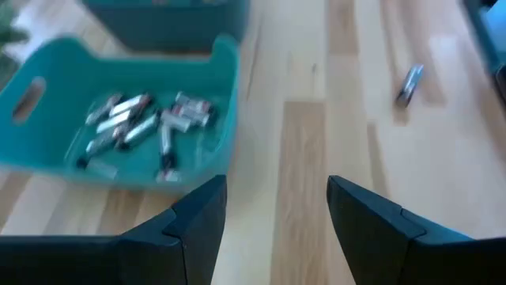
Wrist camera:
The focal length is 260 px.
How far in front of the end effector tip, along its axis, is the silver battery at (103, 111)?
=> approximately 7.6 inches
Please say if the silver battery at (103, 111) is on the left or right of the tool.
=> left
